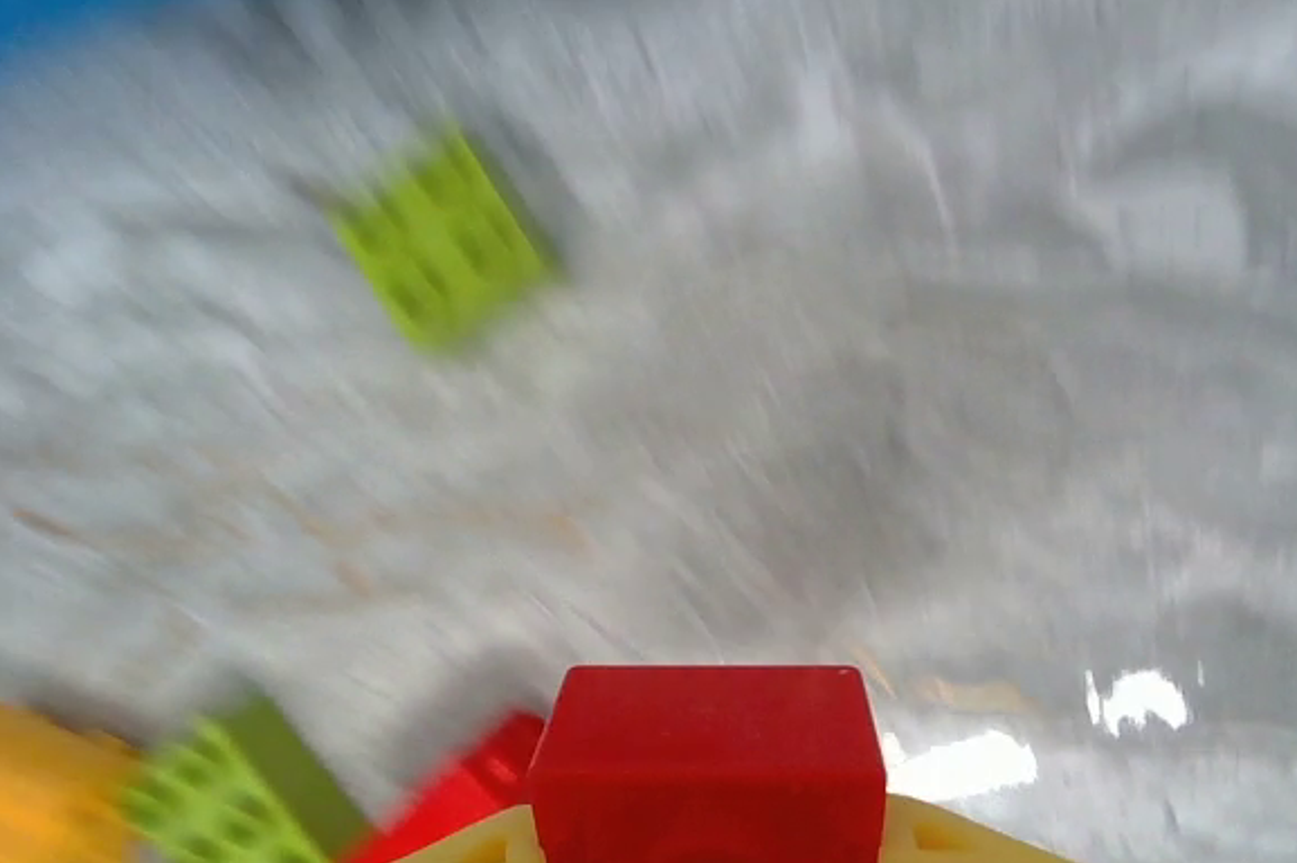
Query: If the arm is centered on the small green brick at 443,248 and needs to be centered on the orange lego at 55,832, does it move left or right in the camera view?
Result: left
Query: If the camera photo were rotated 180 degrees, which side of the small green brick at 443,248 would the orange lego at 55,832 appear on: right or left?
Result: right
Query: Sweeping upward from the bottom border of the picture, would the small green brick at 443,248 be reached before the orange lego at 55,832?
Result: no
